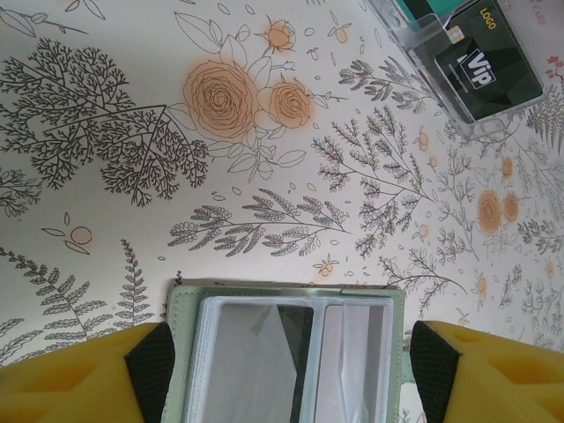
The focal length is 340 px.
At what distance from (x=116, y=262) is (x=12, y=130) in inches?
2.48

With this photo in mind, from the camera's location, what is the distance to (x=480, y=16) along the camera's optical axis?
223 mm

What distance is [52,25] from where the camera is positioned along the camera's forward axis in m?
0.14

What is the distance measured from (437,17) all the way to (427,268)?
17.9 centimetres

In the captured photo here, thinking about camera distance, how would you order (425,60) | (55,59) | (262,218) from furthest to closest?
(425,60)
(262,218)
(55,59)

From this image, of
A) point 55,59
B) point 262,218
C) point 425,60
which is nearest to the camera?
point 55,59

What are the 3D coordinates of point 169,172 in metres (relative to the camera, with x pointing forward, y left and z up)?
(0.159, 0.053, 0.018)

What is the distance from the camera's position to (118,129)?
0.484ft

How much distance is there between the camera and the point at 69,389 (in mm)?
61

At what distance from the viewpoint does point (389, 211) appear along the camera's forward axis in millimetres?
238

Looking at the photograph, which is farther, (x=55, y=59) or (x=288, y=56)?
(x=288, y=56)

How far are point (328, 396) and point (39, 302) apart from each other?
15.3cm

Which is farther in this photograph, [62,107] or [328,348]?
[328,348]

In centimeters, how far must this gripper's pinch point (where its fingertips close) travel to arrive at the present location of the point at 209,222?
8.9

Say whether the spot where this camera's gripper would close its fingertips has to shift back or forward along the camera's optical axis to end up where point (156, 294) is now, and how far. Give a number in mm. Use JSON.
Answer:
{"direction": "forward", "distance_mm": 60}

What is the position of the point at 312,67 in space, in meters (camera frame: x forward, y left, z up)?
(0.205, -0.016, 0.087)

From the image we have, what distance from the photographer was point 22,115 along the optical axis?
5.11 inches

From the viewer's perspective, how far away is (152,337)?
81mm

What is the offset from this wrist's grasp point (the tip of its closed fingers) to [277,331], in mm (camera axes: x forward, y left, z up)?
(84, 6, -28)

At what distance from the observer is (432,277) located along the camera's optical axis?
26.0 cm

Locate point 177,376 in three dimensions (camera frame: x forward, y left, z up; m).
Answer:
(0.156, 0.049, -0.075)

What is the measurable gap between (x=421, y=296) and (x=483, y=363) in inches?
7.86

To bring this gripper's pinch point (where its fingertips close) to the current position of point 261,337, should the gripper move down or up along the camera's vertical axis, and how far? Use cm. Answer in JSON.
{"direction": "down", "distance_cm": 3.0}

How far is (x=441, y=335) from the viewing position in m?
0.08

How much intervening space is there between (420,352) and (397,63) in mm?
220

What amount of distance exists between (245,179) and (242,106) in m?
0.04

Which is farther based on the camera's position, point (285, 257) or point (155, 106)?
point (285, 257)
